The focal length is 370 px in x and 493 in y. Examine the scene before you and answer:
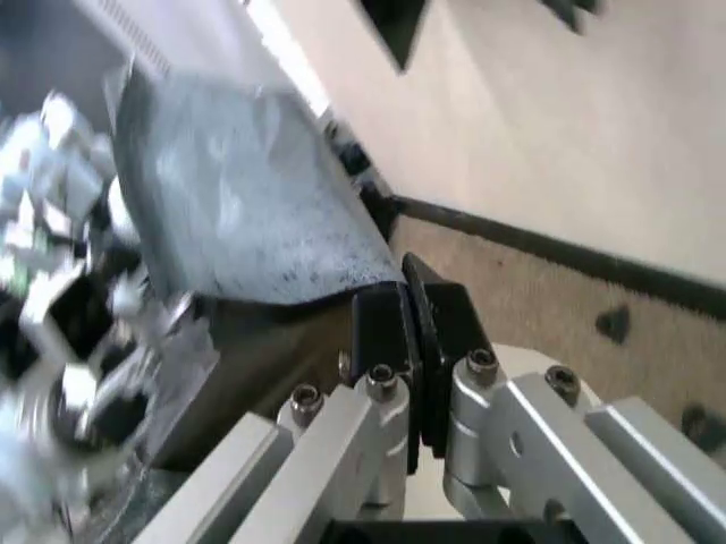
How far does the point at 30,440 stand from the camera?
0.299 metres

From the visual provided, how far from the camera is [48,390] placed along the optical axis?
0.296 meters

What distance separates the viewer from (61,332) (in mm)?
251

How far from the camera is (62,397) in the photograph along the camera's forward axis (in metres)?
0.283

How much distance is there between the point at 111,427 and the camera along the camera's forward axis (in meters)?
0.241

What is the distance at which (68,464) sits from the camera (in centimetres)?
30.4

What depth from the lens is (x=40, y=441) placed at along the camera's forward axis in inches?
11.53

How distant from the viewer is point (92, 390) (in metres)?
0.259

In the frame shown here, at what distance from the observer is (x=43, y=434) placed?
0.291 meters

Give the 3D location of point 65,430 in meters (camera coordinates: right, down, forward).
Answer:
(-0.231, 0.092, 0.287)
